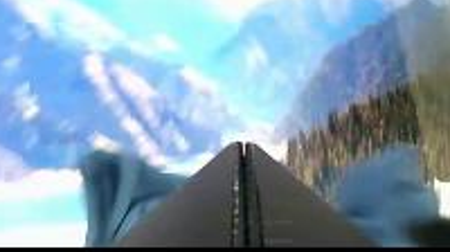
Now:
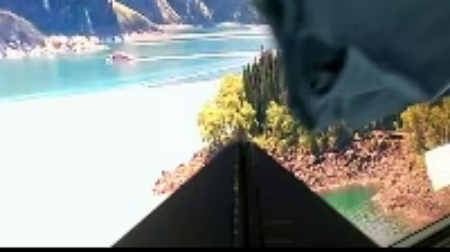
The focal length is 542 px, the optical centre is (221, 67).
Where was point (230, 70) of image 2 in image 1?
hidden
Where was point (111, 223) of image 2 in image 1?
out of view
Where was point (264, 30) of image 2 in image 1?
hidden
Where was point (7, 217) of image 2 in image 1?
out of view
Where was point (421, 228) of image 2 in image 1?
out of view
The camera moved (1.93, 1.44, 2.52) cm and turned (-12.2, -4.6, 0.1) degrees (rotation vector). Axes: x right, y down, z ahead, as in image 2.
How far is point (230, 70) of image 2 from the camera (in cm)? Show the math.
In image 1: hidden, so can't triangulate
Depth by eye ≈ 51.5 cm
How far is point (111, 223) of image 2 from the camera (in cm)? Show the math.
In image 1: out of view, so can't triangulate
Depth by eye ≈ 42.7 cm
